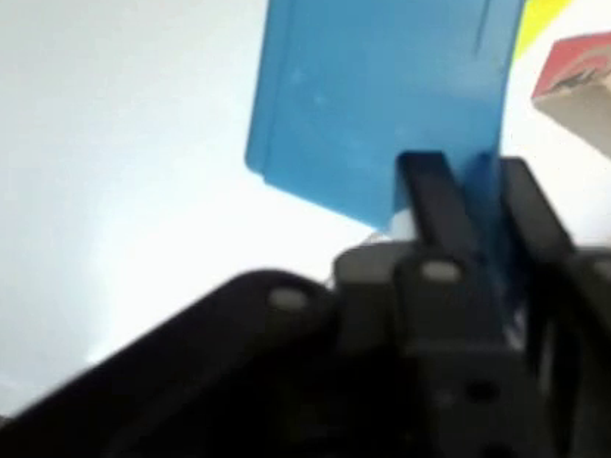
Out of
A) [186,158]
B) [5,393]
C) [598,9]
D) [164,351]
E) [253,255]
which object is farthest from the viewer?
[5,393]

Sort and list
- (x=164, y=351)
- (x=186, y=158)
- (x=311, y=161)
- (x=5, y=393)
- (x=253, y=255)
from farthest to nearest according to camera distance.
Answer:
1. (x=5, y=393)
2. (x=253, y=255)
3. (x=186, y=158)
4. (x=311, y=161)
5. (x=164, y=351)

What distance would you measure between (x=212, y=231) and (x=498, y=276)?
1.858 ft

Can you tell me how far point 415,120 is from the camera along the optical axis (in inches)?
6.84

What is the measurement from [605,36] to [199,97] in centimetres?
28.3

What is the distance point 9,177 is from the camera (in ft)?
2.171

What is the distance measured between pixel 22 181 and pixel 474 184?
53.9cm

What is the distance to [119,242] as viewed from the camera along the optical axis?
707 mm

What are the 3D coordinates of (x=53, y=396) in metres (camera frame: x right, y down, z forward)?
(-0.024, 0.016, 0.104)

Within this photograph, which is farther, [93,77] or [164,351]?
[93,77]

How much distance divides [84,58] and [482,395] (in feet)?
1.765

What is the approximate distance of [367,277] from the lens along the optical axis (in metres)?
0.139

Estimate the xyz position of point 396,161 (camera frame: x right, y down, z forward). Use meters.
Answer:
(0.014, -0.011, 0.167)

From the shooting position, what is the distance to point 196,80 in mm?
625

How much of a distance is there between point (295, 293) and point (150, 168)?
0.555 meters

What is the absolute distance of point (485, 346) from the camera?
108 millimetres

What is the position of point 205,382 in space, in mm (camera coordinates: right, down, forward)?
(-10, 15, 107)

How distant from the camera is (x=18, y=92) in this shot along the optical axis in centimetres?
61.7

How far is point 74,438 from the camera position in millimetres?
98

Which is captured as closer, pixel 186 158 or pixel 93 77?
pixel 93 77

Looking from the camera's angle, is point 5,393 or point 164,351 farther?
point 5,393

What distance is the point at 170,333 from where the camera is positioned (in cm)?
11.5

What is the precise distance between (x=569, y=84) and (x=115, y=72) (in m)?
0.294
